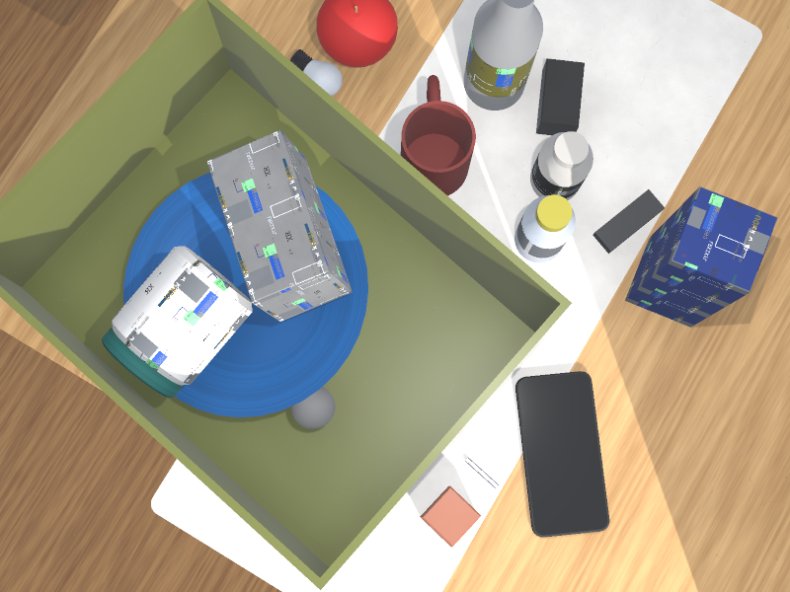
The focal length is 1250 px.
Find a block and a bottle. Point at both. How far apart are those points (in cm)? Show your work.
Block: at (450, 516), depth ≈ 110.1 cm
Bottle: at (544, 228), depth ≈ 108.0 cm
Difference in the image plane ≈ 26.5 cm
Depth difference = 110.1 - 108.0 = 2.1 cm
Distance = √(difference in the image plane² + depth difference²) = √(26.5² + 2.1²) = 26.6 cm
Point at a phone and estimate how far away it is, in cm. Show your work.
Location: (562, 454)
Edges: (553, 374), (571, 534)
Size in the image = √((571 - 553)² + (534 - 374)²) = 161 px
Physical size ≈ 14.6 cm
Depth = focal length · physical size / size in the image = 1250 · 14.6 / 161 = 113.4 cm
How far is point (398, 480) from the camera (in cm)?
114.1
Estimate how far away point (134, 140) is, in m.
1.135
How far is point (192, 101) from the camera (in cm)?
118.2
